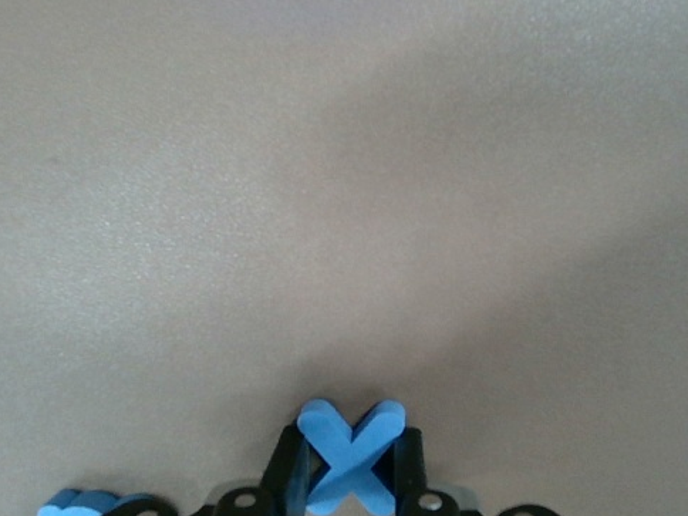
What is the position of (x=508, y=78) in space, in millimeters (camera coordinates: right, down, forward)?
(42, -46, 139)

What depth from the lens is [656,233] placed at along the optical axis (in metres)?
0.141

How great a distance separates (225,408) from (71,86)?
9.7cm

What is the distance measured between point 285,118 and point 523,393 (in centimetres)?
10.0

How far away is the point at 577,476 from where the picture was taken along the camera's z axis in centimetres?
15.4

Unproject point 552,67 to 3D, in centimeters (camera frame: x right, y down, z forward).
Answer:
(5.3, -4.9, 13.7)

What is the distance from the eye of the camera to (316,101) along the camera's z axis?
0.145 meters

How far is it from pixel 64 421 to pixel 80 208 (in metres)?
0.063

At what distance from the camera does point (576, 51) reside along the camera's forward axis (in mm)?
136

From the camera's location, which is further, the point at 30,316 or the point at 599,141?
the point at 30,316

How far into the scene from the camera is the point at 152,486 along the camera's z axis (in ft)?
0.547

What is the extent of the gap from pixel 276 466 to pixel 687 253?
121 millimetres

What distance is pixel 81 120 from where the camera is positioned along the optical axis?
151 mm

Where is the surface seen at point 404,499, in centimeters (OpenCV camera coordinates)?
(1.4, 5.4, 12.2)

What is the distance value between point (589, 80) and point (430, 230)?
5.6cm

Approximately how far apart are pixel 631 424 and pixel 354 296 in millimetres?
87

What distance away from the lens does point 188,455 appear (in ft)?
0.538

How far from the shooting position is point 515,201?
0.471ft

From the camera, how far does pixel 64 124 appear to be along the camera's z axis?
152 millimetres
